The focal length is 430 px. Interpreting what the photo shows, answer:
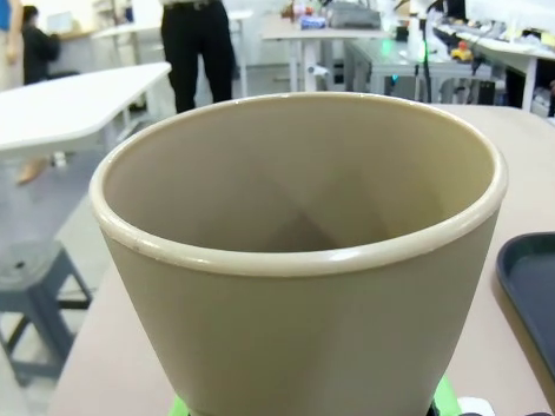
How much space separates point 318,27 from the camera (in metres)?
1.809

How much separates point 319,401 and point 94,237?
210.4 centimetres

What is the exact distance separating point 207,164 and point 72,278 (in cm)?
164.3

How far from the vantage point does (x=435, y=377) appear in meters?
0.078

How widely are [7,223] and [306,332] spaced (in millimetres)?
2717

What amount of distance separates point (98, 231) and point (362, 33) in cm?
154.7

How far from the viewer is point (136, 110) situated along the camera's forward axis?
3765 mm

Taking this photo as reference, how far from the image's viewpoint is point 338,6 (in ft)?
6.190

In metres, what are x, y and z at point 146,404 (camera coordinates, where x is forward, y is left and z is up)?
(0.214, 0.073, -0.108)

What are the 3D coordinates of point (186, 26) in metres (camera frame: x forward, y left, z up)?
(1.985, 0.452, 0.905)

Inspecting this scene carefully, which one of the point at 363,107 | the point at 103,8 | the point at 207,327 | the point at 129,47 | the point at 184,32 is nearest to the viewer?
the point at 207,327

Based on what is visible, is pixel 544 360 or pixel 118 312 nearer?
pixel 544 360

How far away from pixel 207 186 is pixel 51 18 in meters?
4.259

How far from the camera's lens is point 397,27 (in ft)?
7.480

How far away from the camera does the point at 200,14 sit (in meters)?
1.965

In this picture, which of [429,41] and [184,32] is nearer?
[429,41]

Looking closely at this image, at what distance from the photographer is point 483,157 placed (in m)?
0.078

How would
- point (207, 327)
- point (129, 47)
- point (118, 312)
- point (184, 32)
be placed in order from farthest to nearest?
point (129, 47) → point (184, 32) → point (118, 312) → point (207, 327)

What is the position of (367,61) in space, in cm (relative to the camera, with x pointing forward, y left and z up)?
(204.8, -44.6, 73.7)

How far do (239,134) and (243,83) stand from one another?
358.1 centimetres

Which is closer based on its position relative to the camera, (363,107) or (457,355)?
(363,107)

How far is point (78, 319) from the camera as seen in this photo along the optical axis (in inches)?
54.44

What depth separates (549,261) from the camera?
0.298 metres
